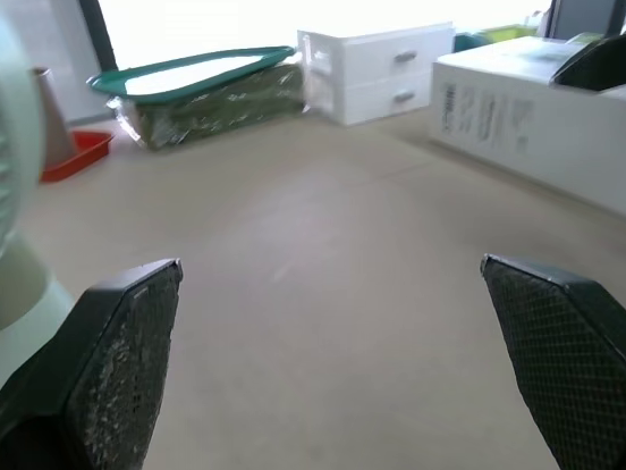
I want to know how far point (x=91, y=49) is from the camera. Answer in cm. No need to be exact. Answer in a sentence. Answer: The camera is 72 cm from point (x=91, y=49).
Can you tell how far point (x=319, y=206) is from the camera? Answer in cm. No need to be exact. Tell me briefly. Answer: 39 cm, roughly.
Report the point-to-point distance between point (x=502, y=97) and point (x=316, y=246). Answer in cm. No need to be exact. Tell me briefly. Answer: Best guess: 23 cm.
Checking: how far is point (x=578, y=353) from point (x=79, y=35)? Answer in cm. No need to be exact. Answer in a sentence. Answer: They're about 83 cm apart.
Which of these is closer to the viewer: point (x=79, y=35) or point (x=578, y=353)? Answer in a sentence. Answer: The nearer one is point (x=578, y=353).
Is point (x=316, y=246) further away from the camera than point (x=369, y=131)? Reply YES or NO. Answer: NO
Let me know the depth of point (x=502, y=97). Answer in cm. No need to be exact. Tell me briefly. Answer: Approximately 40 cm.
